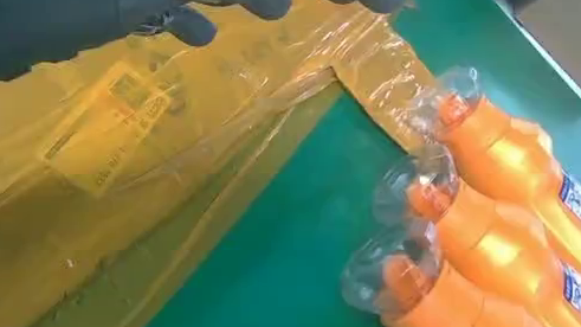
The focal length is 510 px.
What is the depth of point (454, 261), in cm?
29.9
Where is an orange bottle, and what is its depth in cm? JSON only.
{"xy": [488, 233], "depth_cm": 29.9}
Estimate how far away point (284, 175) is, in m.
0.31
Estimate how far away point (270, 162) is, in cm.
30.7
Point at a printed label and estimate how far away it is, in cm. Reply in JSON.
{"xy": [104, 129], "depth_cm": 24.6}
